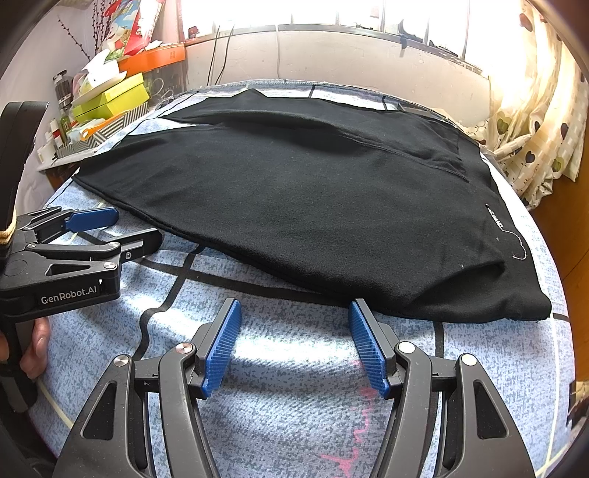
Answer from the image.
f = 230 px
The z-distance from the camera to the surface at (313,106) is 14 inches.
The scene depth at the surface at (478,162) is 9 inches.
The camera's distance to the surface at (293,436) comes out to 3 inches.
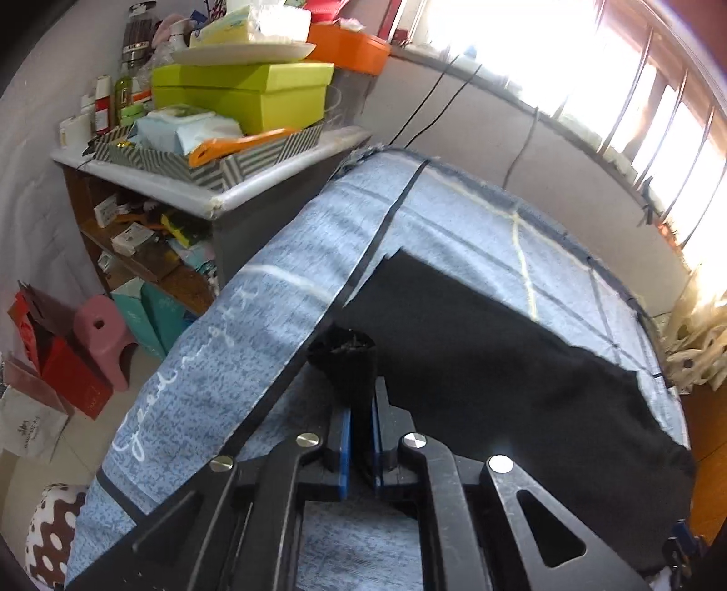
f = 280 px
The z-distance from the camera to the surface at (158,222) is 19 inches.
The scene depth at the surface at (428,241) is 9 inches.
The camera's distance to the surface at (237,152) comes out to 9 inches.
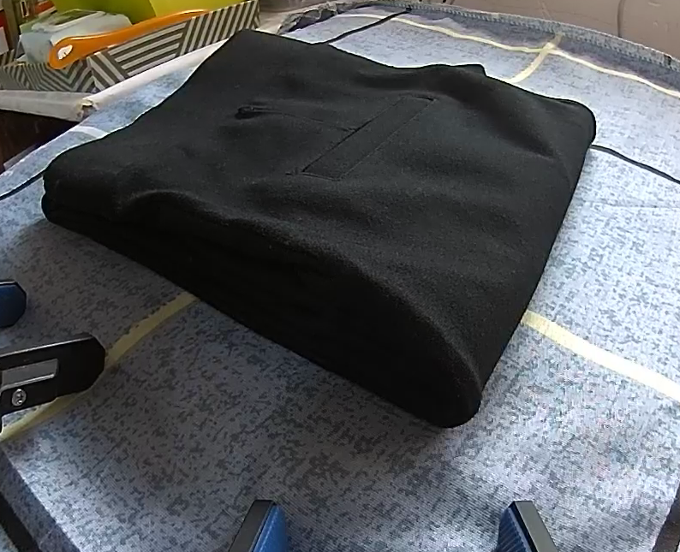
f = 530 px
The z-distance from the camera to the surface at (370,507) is 5 inches.
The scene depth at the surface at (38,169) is 11 inches.
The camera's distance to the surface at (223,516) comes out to 5 inches.
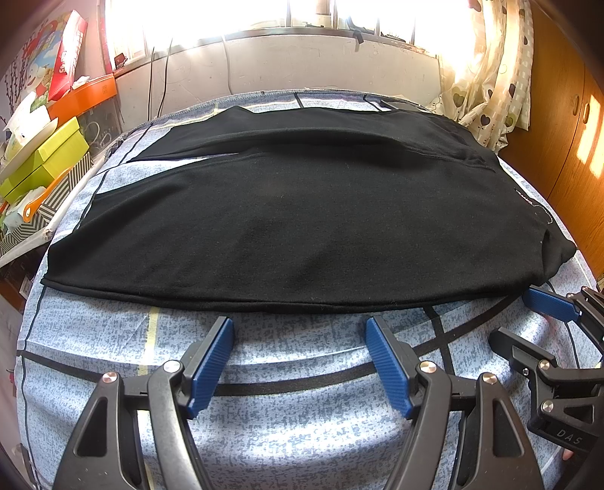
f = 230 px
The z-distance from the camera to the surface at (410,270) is 5 inches.
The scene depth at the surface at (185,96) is 20 inches.
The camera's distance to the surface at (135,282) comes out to 5 inches.
